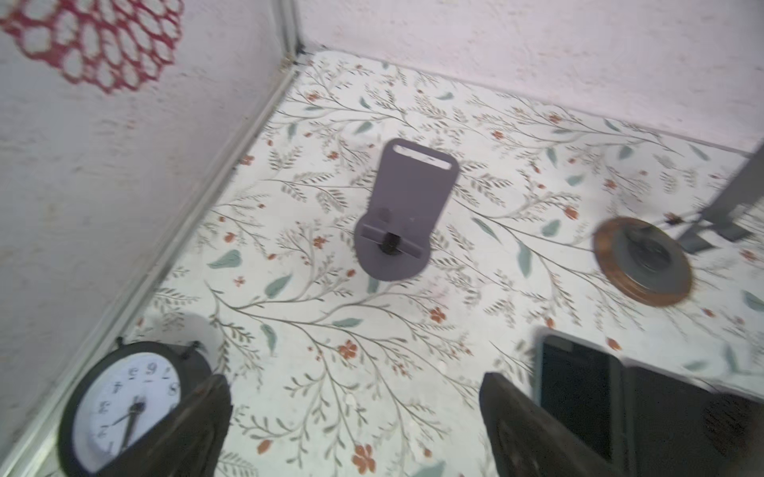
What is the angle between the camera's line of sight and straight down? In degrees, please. 27
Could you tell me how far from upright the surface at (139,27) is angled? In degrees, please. 2
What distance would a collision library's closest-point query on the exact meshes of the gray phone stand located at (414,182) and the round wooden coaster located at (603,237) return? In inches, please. 7
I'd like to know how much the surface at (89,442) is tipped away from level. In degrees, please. 26
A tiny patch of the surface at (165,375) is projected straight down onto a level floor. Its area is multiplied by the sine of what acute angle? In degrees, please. 75
